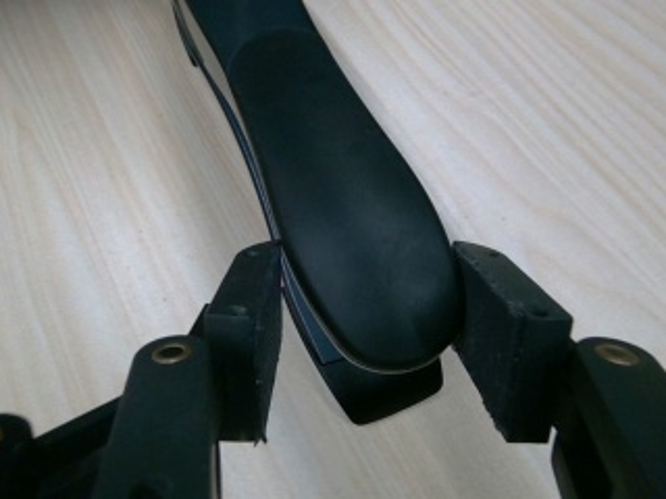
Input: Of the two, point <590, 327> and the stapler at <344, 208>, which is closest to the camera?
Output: Looks like the stapler at <344, 208>.
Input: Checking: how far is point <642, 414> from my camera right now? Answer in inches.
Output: 2.3 inches from the camera.
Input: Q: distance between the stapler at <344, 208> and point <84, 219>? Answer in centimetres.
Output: Roughly 15.4 centimetres.
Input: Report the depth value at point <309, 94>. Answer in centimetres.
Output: Close to 14.4 centimetres.
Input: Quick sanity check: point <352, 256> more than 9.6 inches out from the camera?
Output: no
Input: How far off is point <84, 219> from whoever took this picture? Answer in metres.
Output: Close to 0.209 metres.
